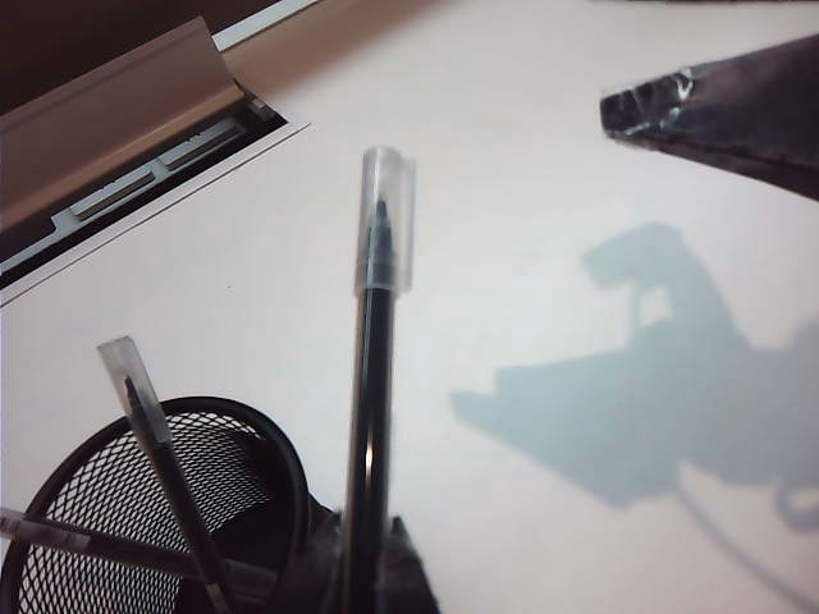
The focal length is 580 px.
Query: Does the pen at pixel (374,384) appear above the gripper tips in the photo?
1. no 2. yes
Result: 2. yes
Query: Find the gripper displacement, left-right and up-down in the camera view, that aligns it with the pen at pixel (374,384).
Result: right: 0.0cm, then up: 1.3cm
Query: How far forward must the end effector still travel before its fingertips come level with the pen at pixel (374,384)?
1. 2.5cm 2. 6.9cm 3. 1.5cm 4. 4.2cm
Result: 1. 2.5cm
